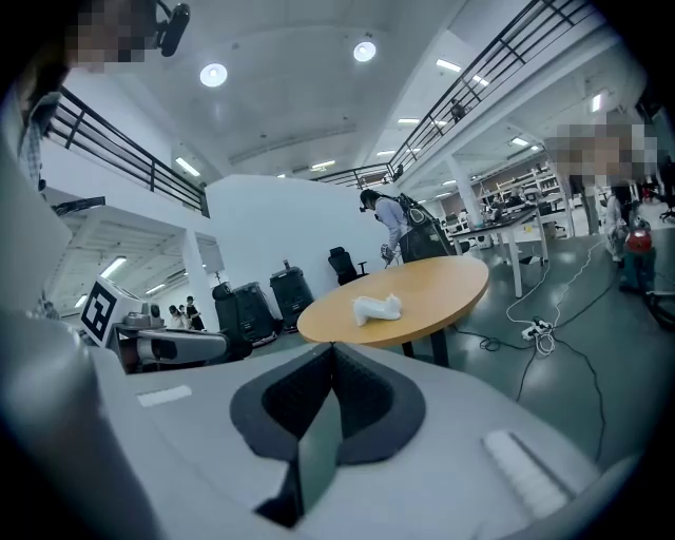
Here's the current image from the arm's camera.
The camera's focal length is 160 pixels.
From the camera's point of view, is the spot at pixel (425, 275) or the spot at pixel (290, 190) farther away?
a) the spot at pixel (425, 275)
b) the spot at pixel (290, 190)
Answer: b
Depth-wise, the spot at pixel (300, 199) or the spot at pixel (422, 308): which comes first?
a) the spot at pixel (422, 308)
b) the spot at pixel (300, 199)
Answer: a
Which lies at a shorter distance from the camera: the spot at pixel (421, 333) or the spot at pixel (285, 309)?
a) the spot at pixel (285, 309)
b) the spot at pixel (421, 333)
Answer: b
If I drew a straight line from the spot at pixel (422, 308) to the spot at pixel (425, 275), how long would it be?
a) 0.32m
b) 1.24m
c) 0.16m
d) 0.63m
Answer: a
How far does the camera sit from the spot at pixel (264, 339)?
a) 1.20m
b) 2.20m
Answer: b
Next, the distance between the spot at pixel (290, 190) and the spot at pixel (264, 339).
a) 1.26m
b) 2.70m
Answer: b
I need the actual distance from the spot at pixel (421, 333) to the spot at pixel (285, 309), not the on-screen one.
a) 2.23m
b) 0.66m
c) 1.21m
d) 4.11m
Answer: a
